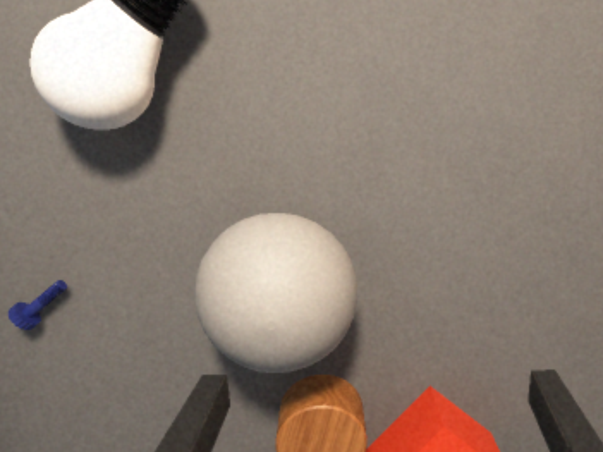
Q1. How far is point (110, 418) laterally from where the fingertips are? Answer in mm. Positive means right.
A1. -150

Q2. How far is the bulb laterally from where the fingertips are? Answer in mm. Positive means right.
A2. -104

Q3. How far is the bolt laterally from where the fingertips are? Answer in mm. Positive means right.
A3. -173

